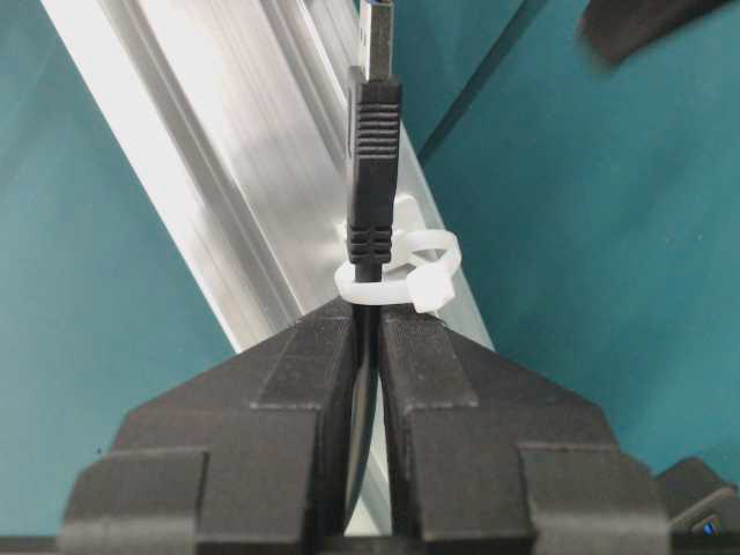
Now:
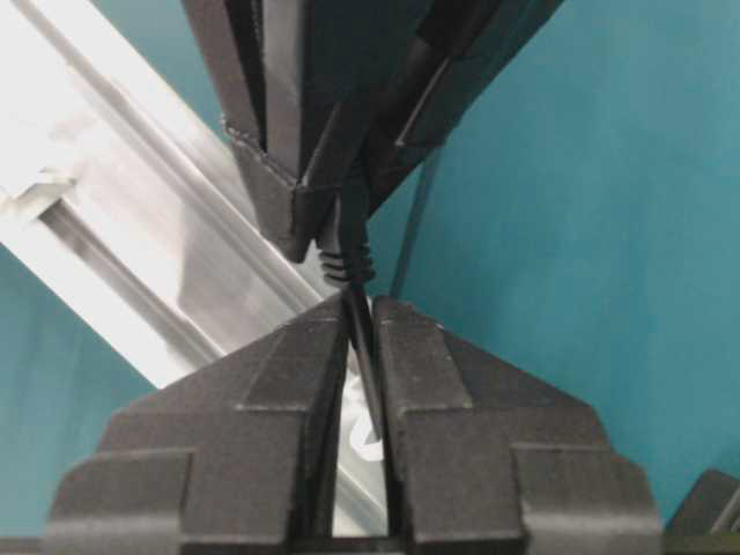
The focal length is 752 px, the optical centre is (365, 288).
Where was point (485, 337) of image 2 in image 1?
[516, 230]
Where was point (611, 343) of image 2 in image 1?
[649, 289]
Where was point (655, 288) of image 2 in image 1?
[724, 246]
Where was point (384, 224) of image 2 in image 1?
[453, 56]
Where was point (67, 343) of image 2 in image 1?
[34, 57]
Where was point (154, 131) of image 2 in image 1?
out of view
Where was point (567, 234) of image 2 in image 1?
[655, 147]
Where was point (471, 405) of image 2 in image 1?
on the gripper
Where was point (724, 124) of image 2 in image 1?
out of view
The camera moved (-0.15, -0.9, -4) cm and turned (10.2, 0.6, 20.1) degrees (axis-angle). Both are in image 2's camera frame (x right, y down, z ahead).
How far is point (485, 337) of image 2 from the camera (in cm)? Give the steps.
In image 1: (516, 230)
Lens distortion: small
Without the rotation = (516, 230) rotated by (-10.2, -0.6, -20.1) degrees = (502, 315)
Parallax in y = 315 - 337 = -22 px
Pixels from centre = 315 - 288 = 27 px
Depth = (focal length * move down - pixels from centre * move ahead) / parallax = (752 * (-0.9) - 27 * (-4)) / (-22) = (-676.8 - (-108)) / (-22) = -568.8 / (-22) = 25.9 cm
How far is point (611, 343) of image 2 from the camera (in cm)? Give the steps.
In image 1: (649, 289)
Lens distortion: small
Without the rotation = (649, 289) rotated by (-10.2, -0.6, -20.1) degrees = (648, 324)
Parallax in x = 648 - 611 = 37 px
Pixels from centre = 648 - 365 = 283 px
Depth = (focal length * move right - pixels from centre * move ahead) / parallax = (752 * (-0.15) - 283 * (-4)) / 37 = (-112.8 - (-1132)) / 37 = 1019.2 / 37 = 27.5 cm
